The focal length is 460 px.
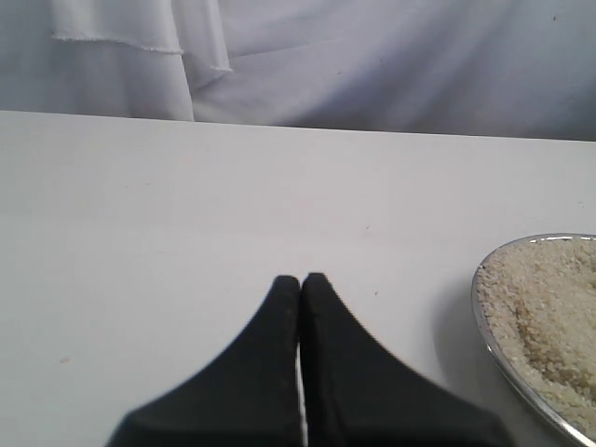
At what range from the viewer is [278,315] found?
93 millimetres

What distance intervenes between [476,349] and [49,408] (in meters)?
0.297

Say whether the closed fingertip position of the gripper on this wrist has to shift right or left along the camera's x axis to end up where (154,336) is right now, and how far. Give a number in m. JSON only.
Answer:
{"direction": "left", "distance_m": 0.108}

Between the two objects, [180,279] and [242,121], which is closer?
[180,279]

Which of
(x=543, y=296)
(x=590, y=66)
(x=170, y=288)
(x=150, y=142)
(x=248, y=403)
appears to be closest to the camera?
(x=248, y=403)

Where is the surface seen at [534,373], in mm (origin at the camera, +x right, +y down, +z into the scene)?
(148, 107, 289)

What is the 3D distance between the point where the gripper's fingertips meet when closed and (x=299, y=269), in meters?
0.284

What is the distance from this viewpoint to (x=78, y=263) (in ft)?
1.338

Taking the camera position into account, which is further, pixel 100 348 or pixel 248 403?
pixel 100 348

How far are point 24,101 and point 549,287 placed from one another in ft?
2.589

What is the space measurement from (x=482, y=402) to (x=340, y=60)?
1.789ft

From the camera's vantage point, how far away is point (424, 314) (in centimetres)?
36.5

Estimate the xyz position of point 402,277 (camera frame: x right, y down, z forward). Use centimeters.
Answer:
(9.2, 6.5, 39.7)

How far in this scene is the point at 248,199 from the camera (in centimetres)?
49.2

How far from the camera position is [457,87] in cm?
74.2

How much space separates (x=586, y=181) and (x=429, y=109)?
11.39 inches

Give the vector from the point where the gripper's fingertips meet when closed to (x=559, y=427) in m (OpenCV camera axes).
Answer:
(0.138, 0.088, 0.126)

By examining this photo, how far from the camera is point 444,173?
54.6cm

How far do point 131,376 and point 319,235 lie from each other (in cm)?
20.6

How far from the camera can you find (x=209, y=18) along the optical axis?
0.654 metres

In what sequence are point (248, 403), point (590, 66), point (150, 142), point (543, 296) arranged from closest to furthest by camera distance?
1. point (248, 403)
2. point (543, 296)
3. point (150, 142)
4. point (590, 66)

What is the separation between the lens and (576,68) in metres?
0.702

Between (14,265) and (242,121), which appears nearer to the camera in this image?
(14,265)

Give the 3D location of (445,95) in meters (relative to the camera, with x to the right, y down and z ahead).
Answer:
(0.244, -0.175, 0.752)

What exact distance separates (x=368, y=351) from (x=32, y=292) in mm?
380

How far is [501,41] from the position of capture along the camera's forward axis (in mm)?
692

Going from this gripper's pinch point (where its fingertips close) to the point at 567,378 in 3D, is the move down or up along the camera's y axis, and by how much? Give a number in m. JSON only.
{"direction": "down", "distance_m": 0.076}
